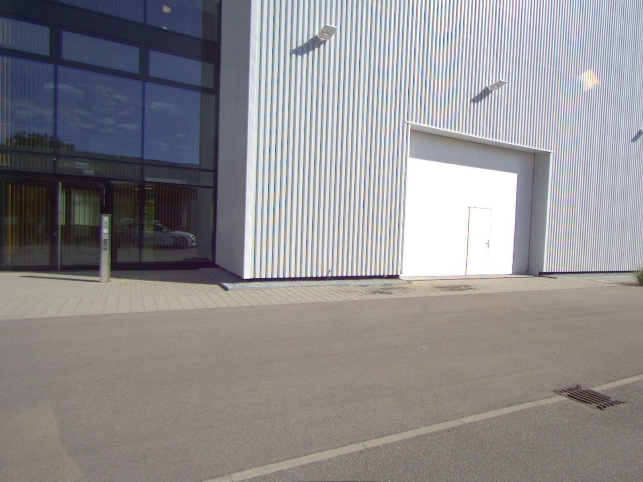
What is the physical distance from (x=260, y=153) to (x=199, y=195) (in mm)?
6794

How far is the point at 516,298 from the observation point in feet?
29.4

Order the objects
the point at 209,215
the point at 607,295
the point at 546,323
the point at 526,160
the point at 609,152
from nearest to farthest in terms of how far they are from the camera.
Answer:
the point at 546,323 → the point at 607,295 → the point at 209,215 → the point at 526,160 → the point at 609,152

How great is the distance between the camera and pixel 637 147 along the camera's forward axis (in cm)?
1655

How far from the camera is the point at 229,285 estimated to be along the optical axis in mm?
8907

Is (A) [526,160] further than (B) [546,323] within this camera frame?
Yes

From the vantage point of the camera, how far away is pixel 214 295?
8.04 meters

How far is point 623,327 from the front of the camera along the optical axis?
21.8 feet

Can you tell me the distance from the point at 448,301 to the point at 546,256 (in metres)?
8.17

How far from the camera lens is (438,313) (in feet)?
23.9

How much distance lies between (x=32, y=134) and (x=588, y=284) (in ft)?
53.9

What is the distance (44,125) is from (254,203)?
6279 millimetres

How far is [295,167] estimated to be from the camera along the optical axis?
9.93 m

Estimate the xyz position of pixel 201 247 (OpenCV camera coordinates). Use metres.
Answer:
(-4.40, 0.22, 14.87)

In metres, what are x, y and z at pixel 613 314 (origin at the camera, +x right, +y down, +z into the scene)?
(6.02, 1.45, 7.82)

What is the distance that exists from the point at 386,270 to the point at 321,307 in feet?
14.4

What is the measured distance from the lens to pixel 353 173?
34.8ft

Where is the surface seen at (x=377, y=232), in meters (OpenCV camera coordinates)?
(1.57, -0.23, 11.05)

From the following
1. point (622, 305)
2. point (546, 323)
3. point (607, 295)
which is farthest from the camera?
point (607, 295)

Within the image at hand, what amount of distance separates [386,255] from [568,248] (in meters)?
8.53

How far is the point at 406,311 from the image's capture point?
7.30 meters

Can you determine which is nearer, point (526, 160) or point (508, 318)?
point (508, 318)

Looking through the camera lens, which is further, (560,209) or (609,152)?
(609,152)
